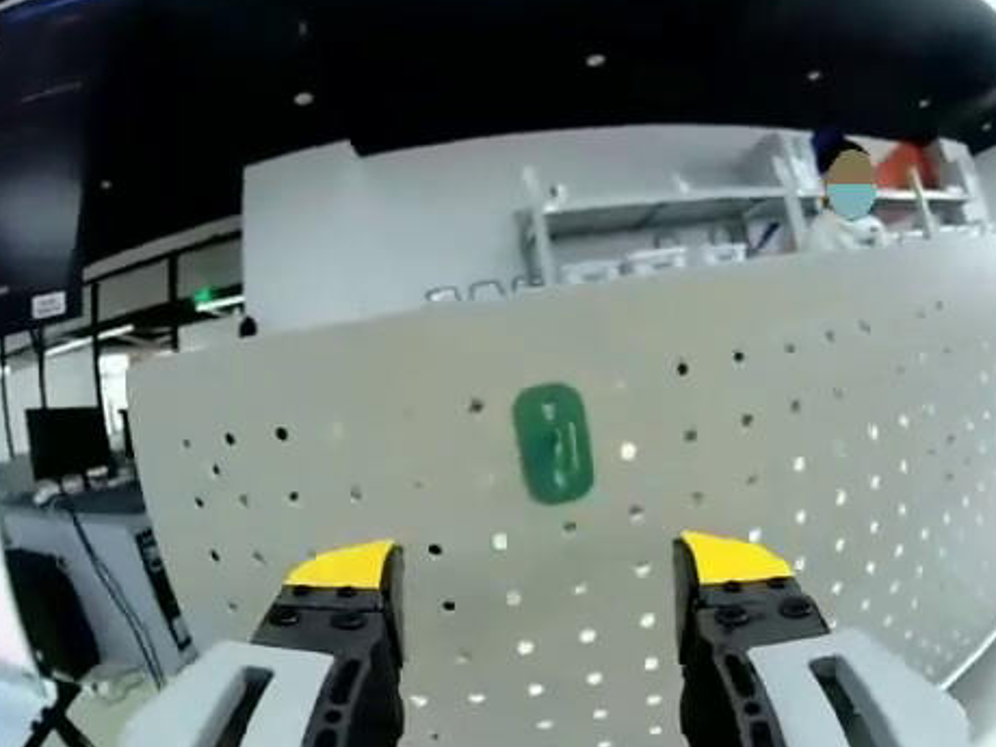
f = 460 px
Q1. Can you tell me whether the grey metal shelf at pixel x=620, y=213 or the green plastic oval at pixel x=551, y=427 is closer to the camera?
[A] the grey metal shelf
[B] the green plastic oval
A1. [B] the green plastic oval

